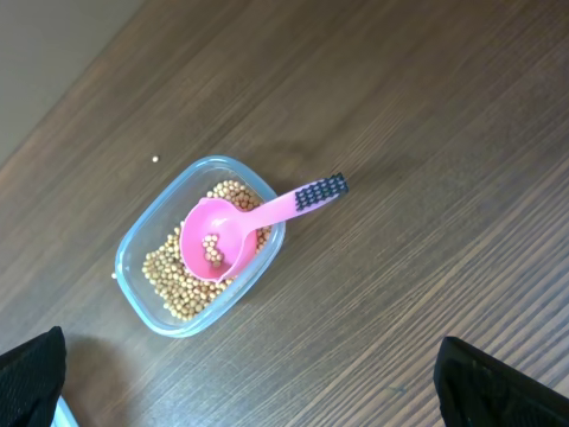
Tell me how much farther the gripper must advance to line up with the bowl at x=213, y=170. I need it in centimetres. I'd say 27.3 centimetres.
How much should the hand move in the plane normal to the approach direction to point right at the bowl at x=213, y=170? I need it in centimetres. You'd move 3.6 centimetres left and 4.2 centimetres down.
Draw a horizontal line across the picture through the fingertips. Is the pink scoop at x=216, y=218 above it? Yes.
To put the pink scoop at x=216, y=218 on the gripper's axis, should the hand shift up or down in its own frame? It's down.
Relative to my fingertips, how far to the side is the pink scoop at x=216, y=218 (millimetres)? 35 millimetres left, roughly.
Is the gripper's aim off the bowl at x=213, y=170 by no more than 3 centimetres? No.
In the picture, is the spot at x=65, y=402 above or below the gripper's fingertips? In the picture, the spot at x=65, y=402 is below the gripper's fingertips.
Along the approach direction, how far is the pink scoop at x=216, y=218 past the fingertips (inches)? Something like 10.4 inches.
